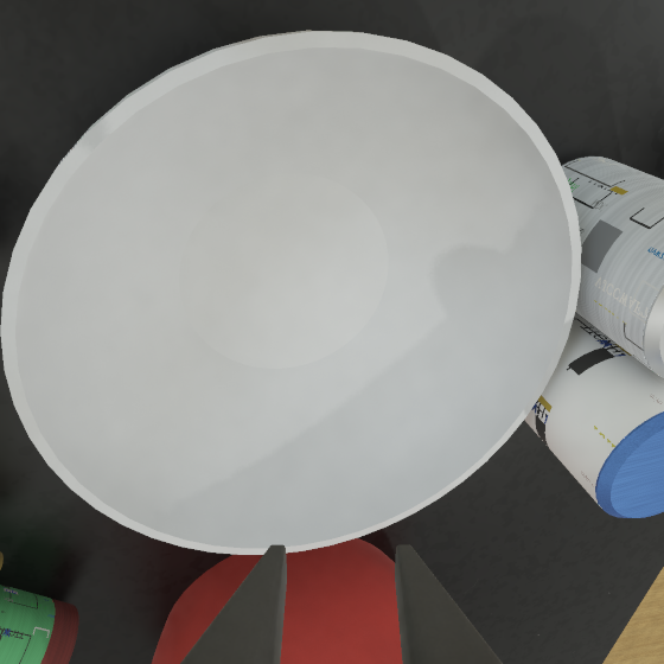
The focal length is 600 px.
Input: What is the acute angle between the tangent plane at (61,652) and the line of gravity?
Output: 34 deg
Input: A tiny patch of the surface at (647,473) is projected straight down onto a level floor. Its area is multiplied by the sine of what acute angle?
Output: 90 deg
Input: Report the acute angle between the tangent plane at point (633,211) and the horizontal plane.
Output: 90 deg
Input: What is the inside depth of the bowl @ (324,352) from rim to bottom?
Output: 7.0 centimetres
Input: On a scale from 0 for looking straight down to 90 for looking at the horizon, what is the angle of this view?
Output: 34 deg
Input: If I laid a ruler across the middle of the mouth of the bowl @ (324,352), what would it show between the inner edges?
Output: 22.6 centimetres
